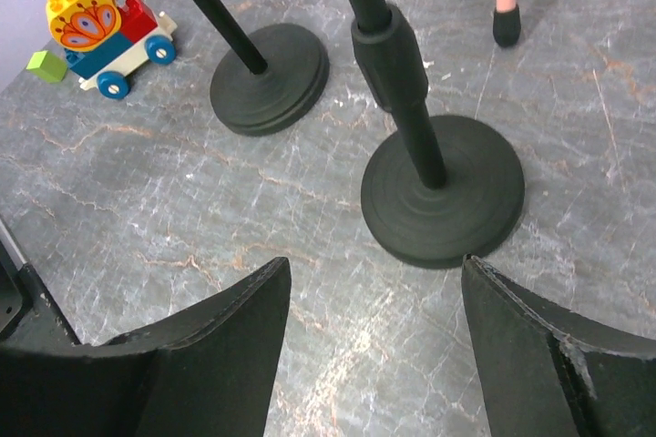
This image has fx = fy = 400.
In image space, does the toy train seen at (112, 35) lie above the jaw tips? Yes.
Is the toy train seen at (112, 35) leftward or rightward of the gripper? Left.
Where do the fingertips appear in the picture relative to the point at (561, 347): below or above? Above.
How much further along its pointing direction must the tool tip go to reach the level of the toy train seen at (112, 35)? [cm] 30.1 centimeters.
